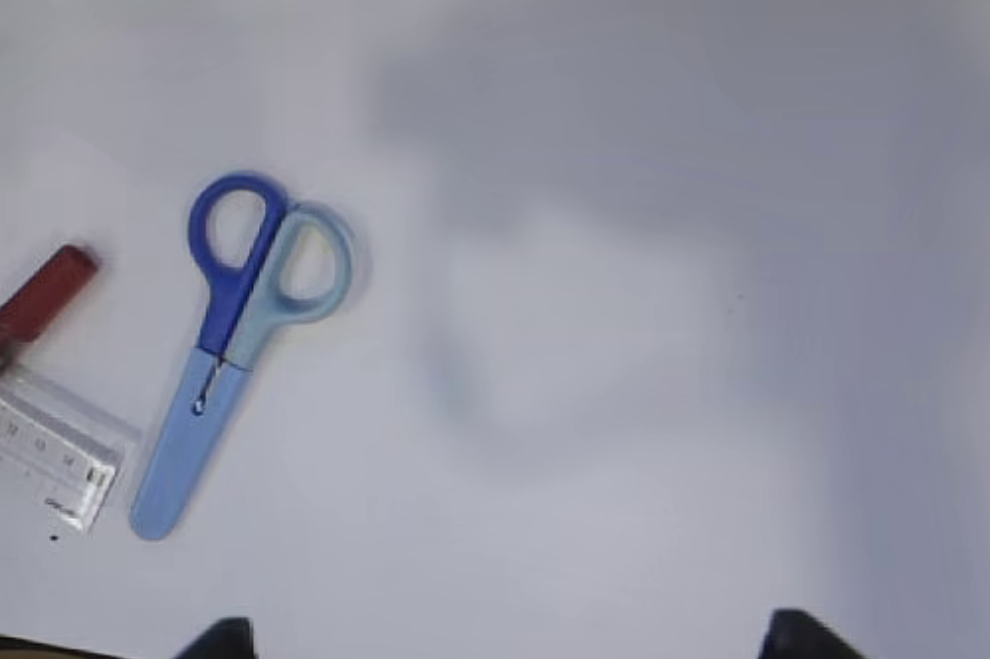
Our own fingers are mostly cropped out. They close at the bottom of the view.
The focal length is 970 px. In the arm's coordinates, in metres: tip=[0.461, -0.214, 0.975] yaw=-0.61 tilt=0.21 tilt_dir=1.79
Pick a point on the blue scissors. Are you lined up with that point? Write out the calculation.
Blue scissors: pixel (250, 305)
Where the gripper would land: (583, 356)
Offset right in the image: about -0.101 m
Offset up in the image: about 0.014 m
Image right, in the arm's axes = (cos(yaw), sin(yaw)) = (cos(-0.61), sin(-0.61)) = (0.820, -0.573)
Image up, in the arm's axes = (-sin(yaw), cos(yaw)) = (0.573, 0.820)
Move = offset right * image right + offset up * image up = -0.101 * (0.820, -0.573) + 0.014 * (0.573, 0.820) = (-0.075, 0.069) m
Target = tip + move = (0.461, -0.214) + (-0.075, 0.069) = (0.386, -0.145) m
Length of the move = sqrt((-0.075)^2 + 0.069^2) = 0.102 m
Lined up (within 0.02 m)? 0.102 >= 0.02, so no
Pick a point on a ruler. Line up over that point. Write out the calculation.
Ruler: pixel (38, 440)
Where the gripper would land: (583, 356)
Offset right in the image: about -0.177 m
Offset up in the image: about -0.032 m
Image right, in the arm's axes = (cos(yaw), sin(yaw)) = (cos(-0.61), sin(-0.61)) = (0.820, -0.573)
Image up, in the arm's axes = (-sin(yaw), cos(yaw)) = (0.573, 0.820)
Move = offset right * image right + offset up * image up = -0.177 * (0.820, -0.573) + (-0.032) * (0.573, 0.820) = (-0.163, 0.075) m
Target = tip + move = (0.461, -0.214) + (-0.163, 0.075) = (0.298, -0.139) m
Length of the move = sqrt((-0.163)^2 + 0.075^2) = 0.179 m
Lined up to begin with (within 0.02 m)? 0.179 >= 0.02, so no
